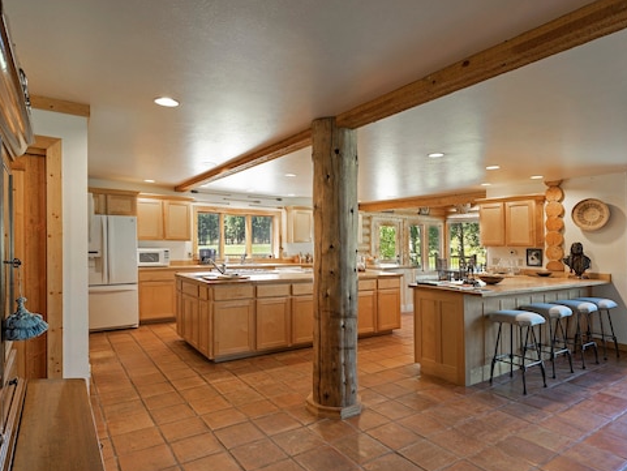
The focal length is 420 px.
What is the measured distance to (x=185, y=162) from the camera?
192 inches

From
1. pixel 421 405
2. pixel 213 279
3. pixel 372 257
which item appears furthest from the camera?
pixel 372 257

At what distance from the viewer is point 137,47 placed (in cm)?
195

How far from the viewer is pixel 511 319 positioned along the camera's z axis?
150 inches

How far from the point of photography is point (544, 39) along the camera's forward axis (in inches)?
68.4

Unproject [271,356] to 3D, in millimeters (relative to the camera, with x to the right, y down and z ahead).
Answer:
(-473, 1375, 4791)

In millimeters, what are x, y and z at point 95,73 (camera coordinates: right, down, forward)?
(-1197, -890, 2286)

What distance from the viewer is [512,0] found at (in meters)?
1.56

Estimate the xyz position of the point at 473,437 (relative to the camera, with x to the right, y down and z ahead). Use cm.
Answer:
(109, 137, 285)

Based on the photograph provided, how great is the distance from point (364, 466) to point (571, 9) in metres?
2.52

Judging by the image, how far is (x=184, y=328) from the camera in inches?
207

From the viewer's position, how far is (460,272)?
5115 mm

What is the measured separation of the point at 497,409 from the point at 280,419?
1.72m

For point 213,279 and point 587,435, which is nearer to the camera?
point 587,435

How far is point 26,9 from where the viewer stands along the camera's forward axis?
162 cm

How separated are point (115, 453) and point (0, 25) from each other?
266 centimetres

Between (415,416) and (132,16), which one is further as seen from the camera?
(415,416)

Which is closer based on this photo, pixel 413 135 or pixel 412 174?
pixel 413 135

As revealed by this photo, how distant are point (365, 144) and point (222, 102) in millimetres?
1604

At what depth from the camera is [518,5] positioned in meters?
1.59

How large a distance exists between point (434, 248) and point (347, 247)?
313 inches

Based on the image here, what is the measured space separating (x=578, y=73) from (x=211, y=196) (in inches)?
251

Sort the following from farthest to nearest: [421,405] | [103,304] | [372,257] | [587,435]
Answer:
1. [372,257]
2. [103,304]
3. [421,405]
4. [587,435]
